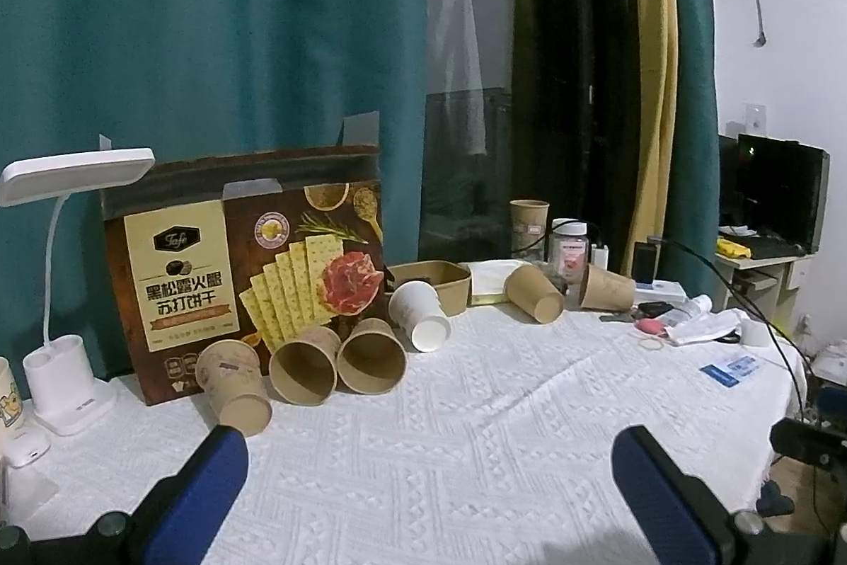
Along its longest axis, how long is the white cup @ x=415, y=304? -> 4 inches.
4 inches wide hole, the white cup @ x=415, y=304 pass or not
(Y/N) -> Y.
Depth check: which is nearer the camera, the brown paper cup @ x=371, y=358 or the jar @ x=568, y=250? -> The brown paper cup.
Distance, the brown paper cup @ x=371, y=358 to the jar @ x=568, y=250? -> 18 inches.
